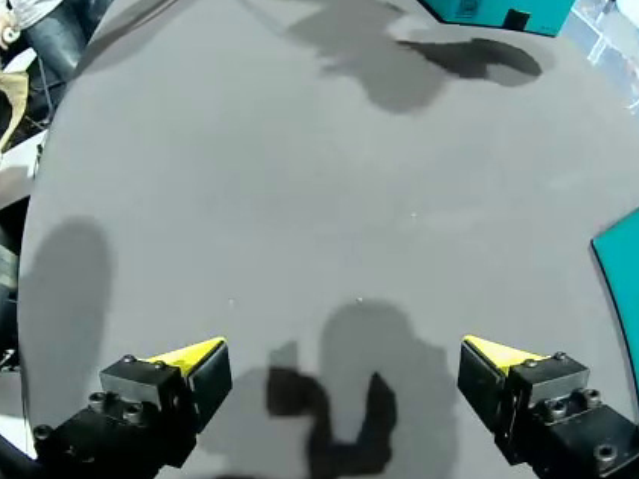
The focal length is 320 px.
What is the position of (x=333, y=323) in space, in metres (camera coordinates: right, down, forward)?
(0.010, 0.062, 0.234)

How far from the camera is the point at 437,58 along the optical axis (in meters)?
0.362

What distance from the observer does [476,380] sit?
0.086 metres

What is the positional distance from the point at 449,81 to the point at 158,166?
1.147 ft

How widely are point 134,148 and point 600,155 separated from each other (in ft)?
1.930

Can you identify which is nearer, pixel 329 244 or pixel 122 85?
pixel 329 244

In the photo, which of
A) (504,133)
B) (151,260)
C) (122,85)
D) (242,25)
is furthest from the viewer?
(242,25)

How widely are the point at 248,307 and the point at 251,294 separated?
0.036 ft

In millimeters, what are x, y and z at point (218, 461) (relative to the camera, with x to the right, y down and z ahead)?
(-78, 165, 190)

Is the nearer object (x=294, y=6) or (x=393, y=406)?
(x=393, y=406)

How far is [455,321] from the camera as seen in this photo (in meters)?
0.233

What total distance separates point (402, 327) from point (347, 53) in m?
0.328

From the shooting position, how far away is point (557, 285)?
242mm

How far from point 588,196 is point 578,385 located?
1.144ft

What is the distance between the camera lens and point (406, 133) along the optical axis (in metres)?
0.305

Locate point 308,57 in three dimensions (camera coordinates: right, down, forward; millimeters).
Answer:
(-17, -226, 354)

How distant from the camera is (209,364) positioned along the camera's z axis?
3.62 inches

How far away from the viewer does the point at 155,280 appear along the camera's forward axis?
0.802ft

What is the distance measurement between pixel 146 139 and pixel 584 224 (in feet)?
1.613

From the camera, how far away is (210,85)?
1.096 feet

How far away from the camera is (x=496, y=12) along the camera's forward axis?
0.385 m

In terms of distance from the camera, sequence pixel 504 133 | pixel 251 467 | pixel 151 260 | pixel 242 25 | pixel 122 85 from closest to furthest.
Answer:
pixel 251 467 < pixel 151 260 < pixel 504 133 < pixel 122 85 < pixel 242 25

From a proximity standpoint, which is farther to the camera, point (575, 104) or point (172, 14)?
point (172, 14)
